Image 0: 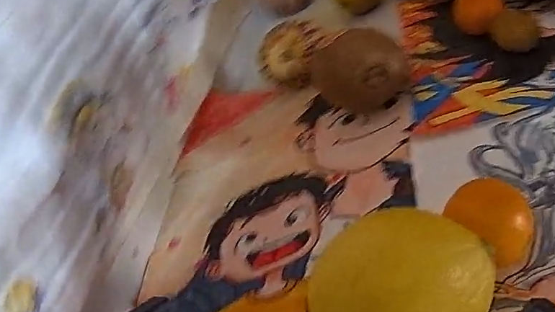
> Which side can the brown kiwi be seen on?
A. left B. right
B
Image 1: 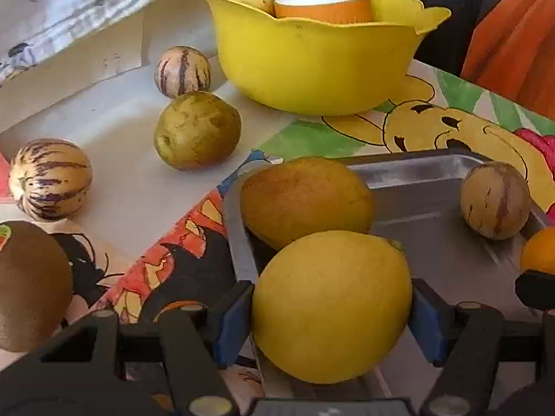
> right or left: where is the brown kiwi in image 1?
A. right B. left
B
